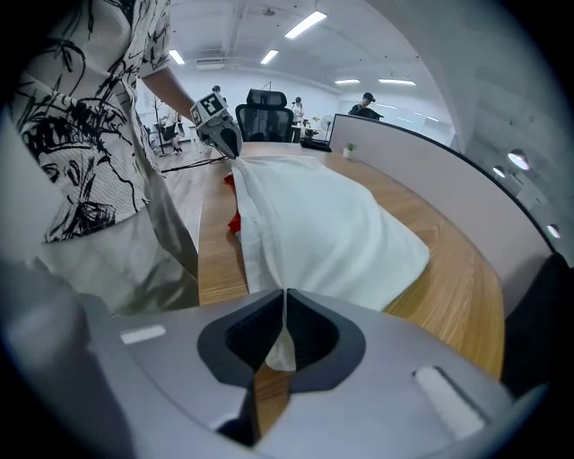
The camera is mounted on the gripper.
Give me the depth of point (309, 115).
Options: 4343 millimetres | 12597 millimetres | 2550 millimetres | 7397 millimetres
4343 millimetres
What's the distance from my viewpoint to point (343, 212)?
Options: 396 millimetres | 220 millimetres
220 millimetres
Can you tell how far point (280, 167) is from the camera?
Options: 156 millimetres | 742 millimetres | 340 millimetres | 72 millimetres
340 millimetres
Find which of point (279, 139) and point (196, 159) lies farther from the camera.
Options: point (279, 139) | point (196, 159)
point (196, 159)
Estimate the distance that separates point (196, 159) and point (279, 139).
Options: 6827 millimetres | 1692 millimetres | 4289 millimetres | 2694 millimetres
2694 millimetres
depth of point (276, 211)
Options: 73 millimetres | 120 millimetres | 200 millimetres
200 millimetres
